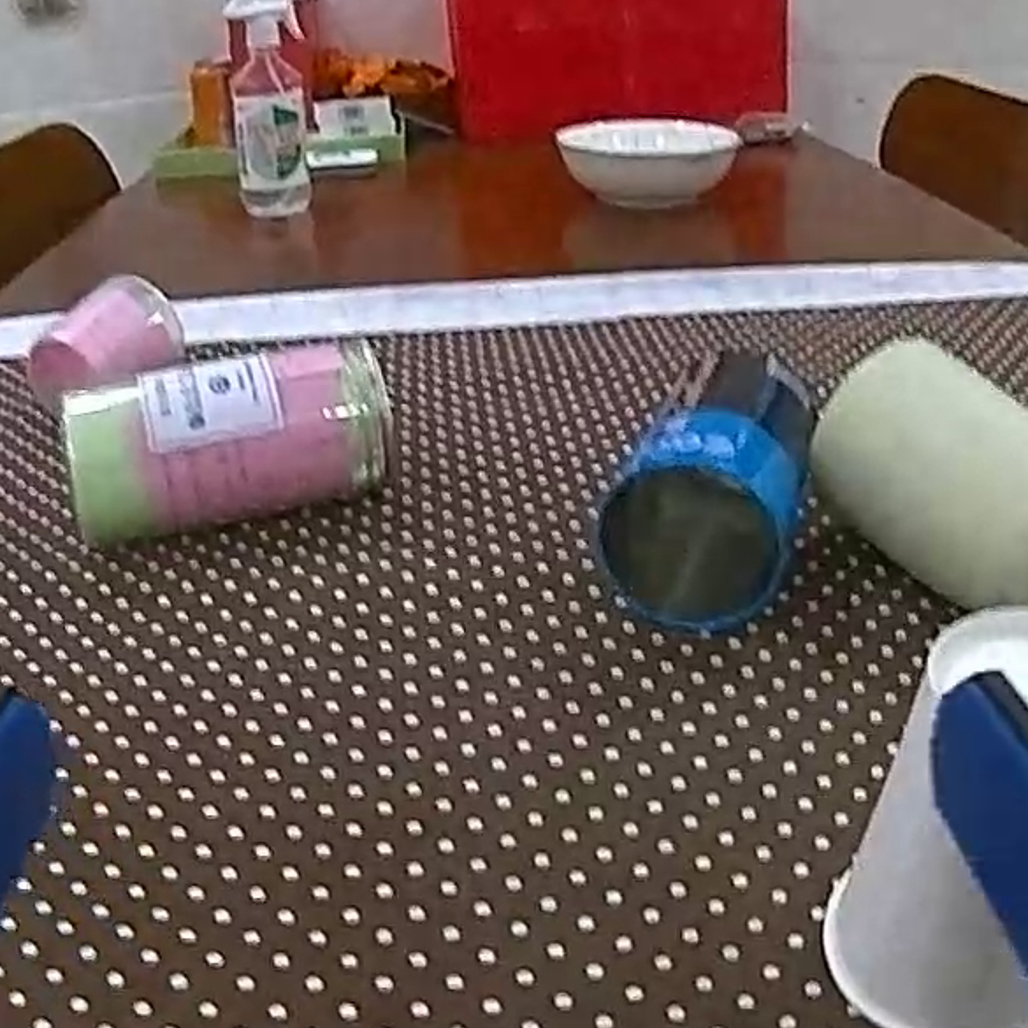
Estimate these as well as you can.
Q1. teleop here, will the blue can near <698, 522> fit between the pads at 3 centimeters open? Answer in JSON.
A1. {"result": false}

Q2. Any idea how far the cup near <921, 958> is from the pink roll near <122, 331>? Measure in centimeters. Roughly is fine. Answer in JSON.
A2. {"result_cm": 48}

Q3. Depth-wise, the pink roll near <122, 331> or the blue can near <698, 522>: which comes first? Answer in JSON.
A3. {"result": "blue can"}

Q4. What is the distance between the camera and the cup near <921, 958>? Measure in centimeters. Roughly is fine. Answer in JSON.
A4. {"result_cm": 21}

